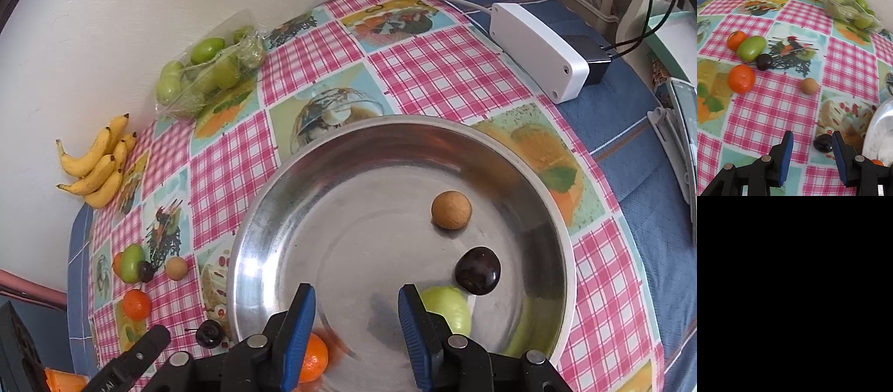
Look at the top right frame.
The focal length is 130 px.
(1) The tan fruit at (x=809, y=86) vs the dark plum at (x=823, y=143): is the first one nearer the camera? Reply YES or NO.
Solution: NO
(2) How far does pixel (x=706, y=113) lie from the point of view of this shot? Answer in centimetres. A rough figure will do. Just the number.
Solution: 16
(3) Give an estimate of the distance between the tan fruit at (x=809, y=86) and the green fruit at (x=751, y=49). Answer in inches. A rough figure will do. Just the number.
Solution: 4
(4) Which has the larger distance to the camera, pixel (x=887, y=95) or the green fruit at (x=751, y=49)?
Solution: pixel (x=887, y=95)
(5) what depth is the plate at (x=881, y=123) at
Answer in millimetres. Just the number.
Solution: 199
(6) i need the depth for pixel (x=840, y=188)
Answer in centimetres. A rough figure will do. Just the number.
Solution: 15
